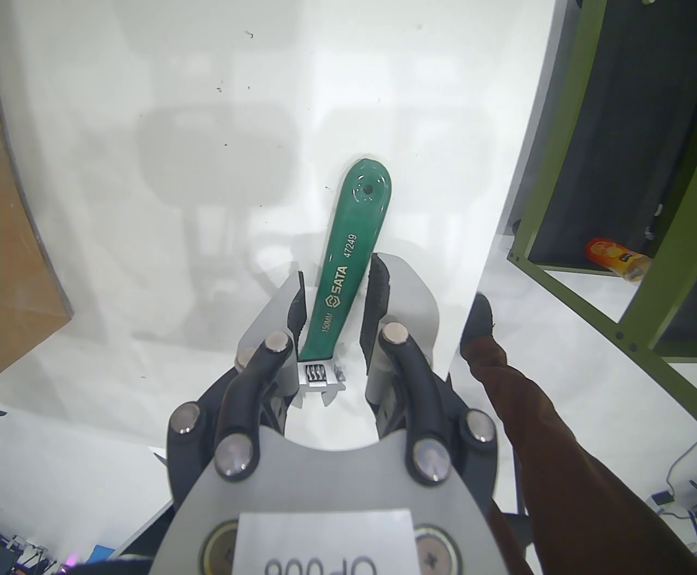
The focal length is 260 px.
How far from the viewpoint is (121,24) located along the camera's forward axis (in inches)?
3.61

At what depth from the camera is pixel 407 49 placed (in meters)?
0.090

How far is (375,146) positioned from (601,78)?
687 mm

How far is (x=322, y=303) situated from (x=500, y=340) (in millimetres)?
987

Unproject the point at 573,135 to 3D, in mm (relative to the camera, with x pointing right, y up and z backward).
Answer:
(478, 287, -484)

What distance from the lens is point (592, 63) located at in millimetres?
426

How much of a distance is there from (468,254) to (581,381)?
131.5 cm

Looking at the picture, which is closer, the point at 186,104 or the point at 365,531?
the point at 365,531

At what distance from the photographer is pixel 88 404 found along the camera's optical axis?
0.213m

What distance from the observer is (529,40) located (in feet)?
0.276

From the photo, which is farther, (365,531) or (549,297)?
(549,297)

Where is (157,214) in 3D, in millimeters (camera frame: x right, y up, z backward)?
(-89, 31, -128)

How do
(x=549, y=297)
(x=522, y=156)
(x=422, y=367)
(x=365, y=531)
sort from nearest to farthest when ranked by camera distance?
1. (x=365, y=531)
2. (x=422, y=367)
3. (x=522, y=156)
4. (x=549, y=297)

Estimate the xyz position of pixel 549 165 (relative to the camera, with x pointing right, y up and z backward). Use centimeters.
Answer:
(44.9, 23.7, -52.1)

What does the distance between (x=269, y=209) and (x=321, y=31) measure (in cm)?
7.1

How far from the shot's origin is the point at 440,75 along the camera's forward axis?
0.304 ft

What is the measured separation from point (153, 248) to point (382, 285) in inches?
4.78

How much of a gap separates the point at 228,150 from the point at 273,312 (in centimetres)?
7.3

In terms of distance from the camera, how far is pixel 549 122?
23.25 inches

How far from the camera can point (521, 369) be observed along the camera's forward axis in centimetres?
95.5

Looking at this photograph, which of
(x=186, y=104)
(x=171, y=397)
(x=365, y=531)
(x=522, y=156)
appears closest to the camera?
(x=365, y=531)

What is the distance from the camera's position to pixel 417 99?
0.097 meters

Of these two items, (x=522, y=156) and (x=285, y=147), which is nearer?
(x=285, y=147)
